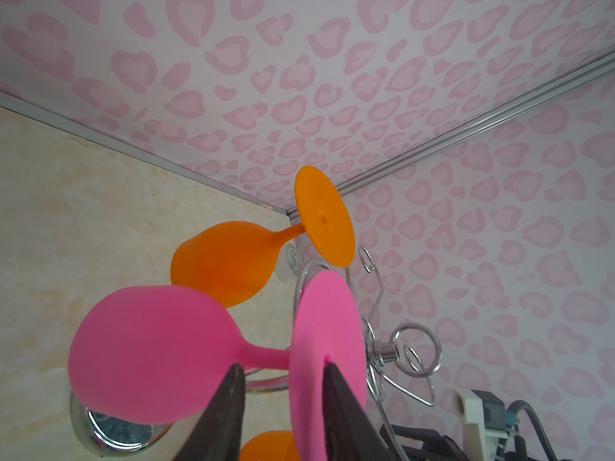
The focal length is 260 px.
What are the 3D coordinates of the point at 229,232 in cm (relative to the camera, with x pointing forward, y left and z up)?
(22.9, 7.2, -0.2)

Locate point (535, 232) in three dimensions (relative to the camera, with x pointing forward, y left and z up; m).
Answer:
(0.680, -0.543, -0.003)

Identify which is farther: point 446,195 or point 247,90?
point 446,195

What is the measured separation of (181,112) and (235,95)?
9.9 cm

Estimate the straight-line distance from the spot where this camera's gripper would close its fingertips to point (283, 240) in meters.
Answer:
0.135

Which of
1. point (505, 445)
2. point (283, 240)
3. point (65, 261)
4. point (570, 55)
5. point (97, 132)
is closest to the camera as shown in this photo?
point (283, 240)

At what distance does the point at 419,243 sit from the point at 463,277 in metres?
0.132

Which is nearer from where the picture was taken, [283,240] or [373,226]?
[283,240]

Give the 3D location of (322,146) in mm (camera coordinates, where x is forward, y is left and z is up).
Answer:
(651, -33, 196)

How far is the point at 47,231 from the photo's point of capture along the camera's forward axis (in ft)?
0.949

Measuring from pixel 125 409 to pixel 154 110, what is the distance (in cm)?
42.0

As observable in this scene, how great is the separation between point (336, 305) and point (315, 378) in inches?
1.34

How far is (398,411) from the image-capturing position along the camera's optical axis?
750mm

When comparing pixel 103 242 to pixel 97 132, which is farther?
pixel 97 132

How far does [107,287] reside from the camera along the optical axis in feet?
1.085

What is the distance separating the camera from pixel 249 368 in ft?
0.435

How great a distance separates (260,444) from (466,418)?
25.7cm

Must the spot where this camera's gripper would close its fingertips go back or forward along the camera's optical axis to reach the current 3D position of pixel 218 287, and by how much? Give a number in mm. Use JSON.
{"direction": "forward", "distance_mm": 136}

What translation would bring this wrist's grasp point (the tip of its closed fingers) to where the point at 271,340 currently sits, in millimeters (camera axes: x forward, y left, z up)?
(515, 77, -193)

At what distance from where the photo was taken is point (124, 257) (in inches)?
14.27

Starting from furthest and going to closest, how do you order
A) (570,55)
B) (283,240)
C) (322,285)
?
1. (570,55)
2. (283,240)
3. (322,285)

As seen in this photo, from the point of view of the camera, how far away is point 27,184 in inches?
11.25

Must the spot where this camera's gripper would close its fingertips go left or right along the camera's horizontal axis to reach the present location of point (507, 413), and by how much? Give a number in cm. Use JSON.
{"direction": "right", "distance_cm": 25.5}

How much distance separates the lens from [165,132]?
456mm

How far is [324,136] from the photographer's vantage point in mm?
616

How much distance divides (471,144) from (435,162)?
0.093 metres

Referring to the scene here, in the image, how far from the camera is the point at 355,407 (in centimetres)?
7.2
